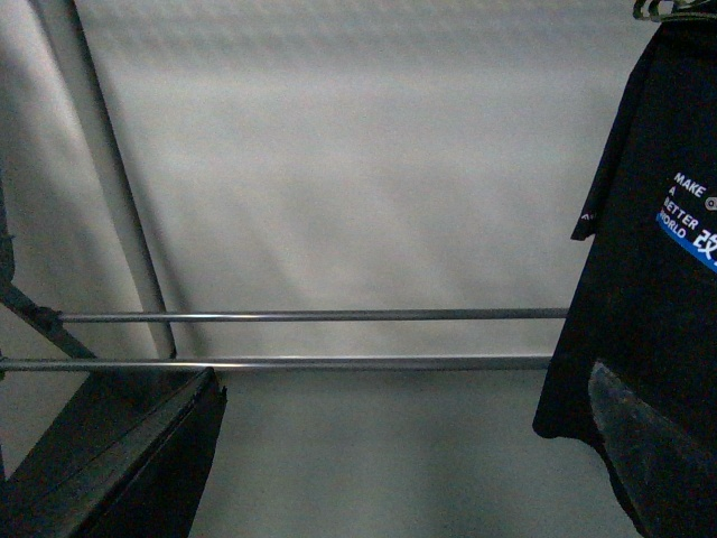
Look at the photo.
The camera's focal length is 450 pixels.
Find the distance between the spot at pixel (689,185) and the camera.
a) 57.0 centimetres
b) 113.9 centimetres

a

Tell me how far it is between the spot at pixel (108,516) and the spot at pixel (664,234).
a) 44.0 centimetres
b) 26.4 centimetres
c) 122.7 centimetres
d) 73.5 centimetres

d

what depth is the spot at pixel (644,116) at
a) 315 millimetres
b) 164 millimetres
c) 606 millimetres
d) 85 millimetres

c

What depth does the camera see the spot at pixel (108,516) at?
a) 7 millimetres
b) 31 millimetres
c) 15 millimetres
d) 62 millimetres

d

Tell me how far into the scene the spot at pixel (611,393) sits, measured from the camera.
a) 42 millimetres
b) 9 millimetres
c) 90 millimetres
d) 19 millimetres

c

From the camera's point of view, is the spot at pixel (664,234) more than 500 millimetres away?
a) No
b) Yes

b

